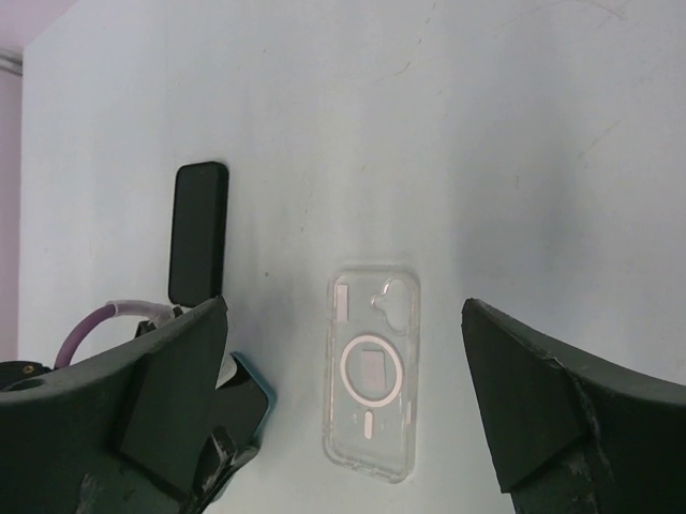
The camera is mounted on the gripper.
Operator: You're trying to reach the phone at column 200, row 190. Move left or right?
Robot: Left.
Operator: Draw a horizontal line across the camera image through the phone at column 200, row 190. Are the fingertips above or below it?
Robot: Below.
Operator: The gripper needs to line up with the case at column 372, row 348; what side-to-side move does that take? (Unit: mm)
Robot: Right 20 mm.
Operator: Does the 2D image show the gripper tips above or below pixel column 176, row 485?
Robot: Above.
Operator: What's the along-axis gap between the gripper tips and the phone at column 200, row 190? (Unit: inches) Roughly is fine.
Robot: ~10 in.
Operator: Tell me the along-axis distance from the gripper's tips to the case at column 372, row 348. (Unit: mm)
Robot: ~69 mm.
